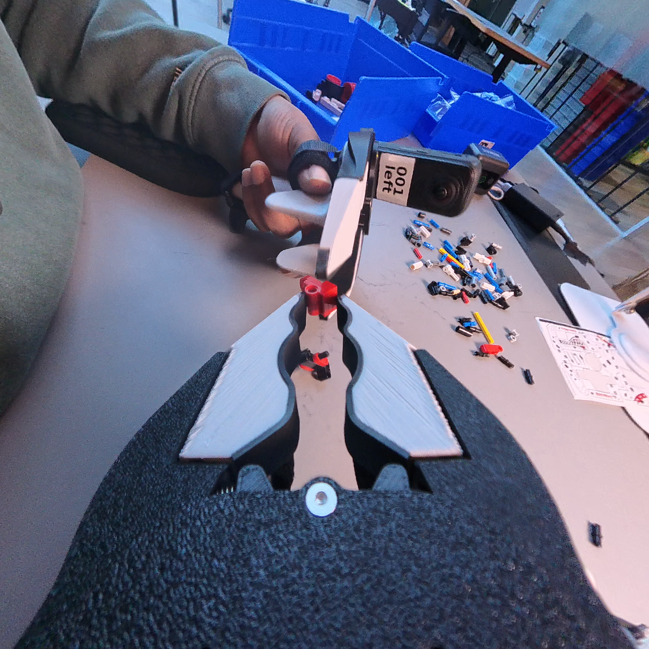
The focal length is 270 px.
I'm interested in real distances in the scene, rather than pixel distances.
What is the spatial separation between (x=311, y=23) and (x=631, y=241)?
4241 millimetres

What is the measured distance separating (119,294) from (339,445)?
19.0 cm

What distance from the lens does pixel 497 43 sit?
243.1 cm

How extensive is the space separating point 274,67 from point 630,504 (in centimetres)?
69.8

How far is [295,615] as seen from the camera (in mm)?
39

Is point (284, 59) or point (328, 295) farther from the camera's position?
point (284, 59)

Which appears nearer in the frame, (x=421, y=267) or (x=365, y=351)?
(x=365, y=351)

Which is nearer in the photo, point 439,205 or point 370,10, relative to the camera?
point 439,205

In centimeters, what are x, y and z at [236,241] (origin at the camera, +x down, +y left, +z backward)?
(-7.9, 8.4, -25.9)

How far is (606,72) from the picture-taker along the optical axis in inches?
135.59

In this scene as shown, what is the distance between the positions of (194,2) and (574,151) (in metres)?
4.820

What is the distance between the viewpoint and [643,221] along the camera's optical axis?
9.232 ft

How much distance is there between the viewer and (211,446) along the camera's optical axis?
6.5 centimetres

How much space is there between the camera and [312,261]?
19.4 centimetres

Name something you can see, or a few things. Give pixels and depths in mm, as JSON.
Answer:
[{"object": "table", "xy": [480, 426], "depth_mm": 70}]

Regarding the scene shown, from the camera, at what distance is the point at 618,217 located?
3.259 meters

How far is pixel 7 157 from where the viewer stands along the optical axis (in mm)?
160

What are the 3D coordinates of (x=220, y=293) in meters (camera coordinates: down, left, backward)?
(-0.025, 0.085, -0.223)
